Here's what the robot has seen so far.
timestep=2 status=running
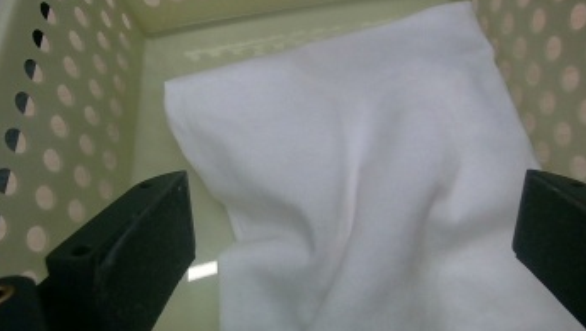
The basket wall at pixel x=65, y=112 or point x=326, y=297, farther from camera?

The basket wall at pixel x=65, y=112

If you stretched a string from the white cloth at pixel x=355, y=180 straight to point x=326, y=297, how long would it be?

2.0 inches

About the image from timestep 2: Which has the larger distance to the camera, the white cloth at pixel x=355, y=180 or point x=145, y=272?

The white cloth at pixel x=355, y=180

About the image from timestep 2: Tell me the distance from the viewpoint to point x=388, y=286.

4.8 inches

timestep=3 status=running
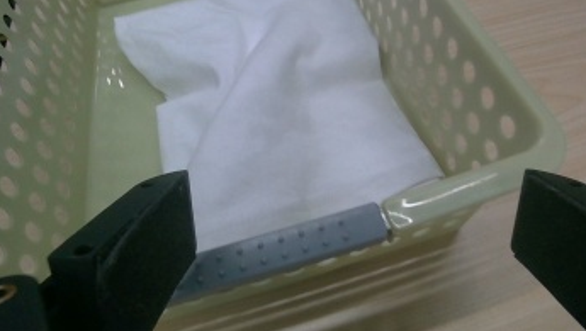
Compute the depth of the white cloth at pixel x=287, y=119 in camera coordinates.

7.6 inches

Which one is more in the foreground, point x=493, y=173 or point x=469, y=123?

Point x=493, y=173

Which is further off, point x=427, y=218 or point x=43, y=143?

Point x=43, y=143

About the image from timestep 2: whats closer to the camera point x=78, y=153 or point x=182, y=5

Point x=78, y=153

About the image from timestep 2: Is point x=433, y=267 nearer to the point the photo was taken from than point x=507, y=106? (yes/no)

Yes

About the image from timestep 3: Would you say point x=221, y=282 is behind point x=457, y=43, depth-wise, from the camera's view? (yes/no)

No

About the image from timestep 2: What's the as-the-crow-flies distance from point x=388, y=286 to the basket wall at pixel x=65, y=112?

5.6 inches

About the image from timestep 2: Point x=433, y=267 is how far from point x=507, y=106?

3.3 inches

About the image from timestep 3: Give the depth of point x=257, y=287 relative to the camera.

6.7 inches

